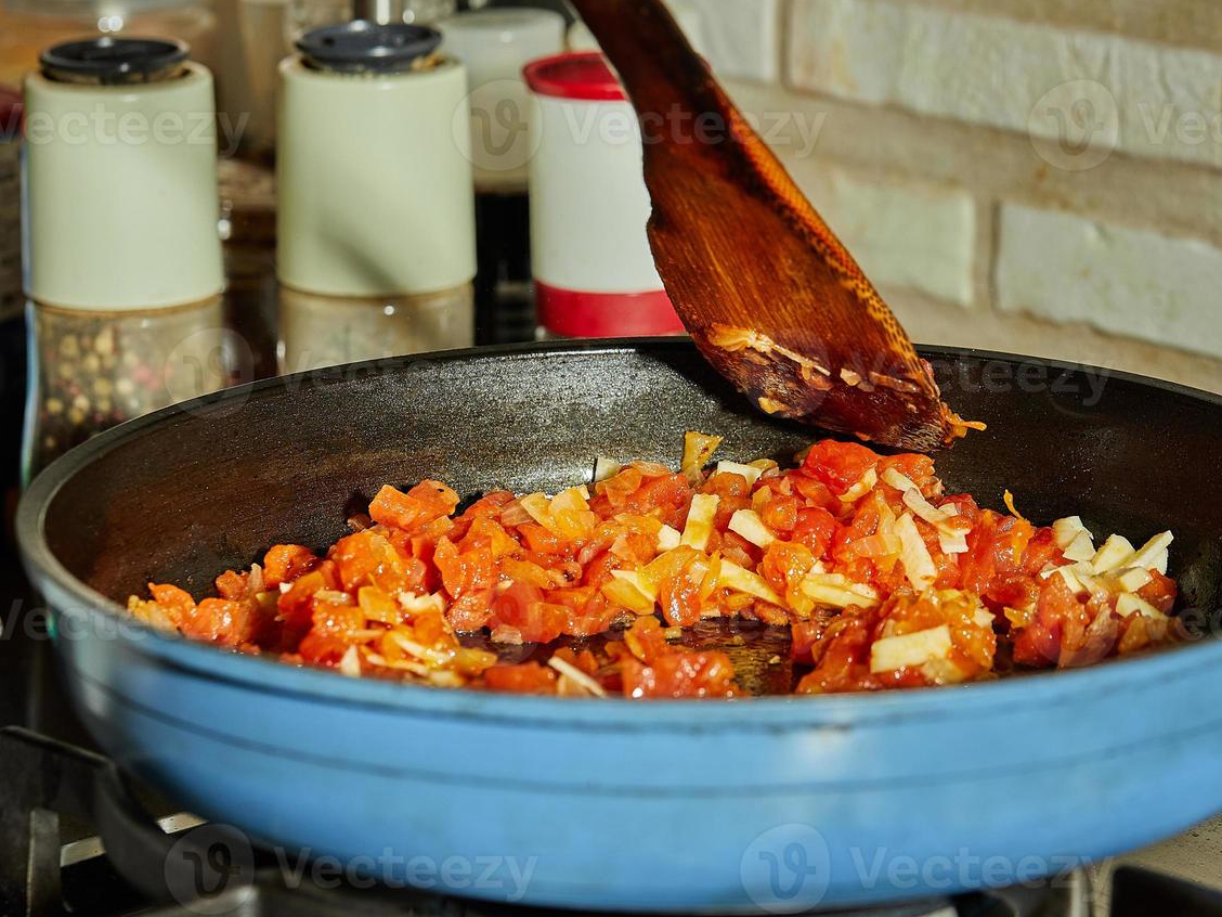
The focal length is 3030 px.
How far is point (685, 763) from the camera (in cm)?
56.0
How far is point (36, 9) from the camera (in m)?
0.984
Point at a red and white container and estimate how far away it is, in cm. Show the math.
Pixel: (589, 207)
Opposite edges: (570, 56), (610, 334)
Span in the image = sqrt((610 - 570)^2 + (334 - 56)^2) = 281 px
Real span: about 7.7 cm
Depth = focal length * real span / span in the image = 3030 * 7.7 / 281 = 83.0 cm
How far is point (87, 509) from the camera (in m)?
0.671
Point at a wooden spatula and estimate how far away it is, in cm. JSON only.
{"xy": [743, 227], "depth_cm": 70.7}
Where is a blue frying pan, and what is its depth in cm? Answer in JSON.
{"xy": [702, 761], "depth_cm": 55.9}
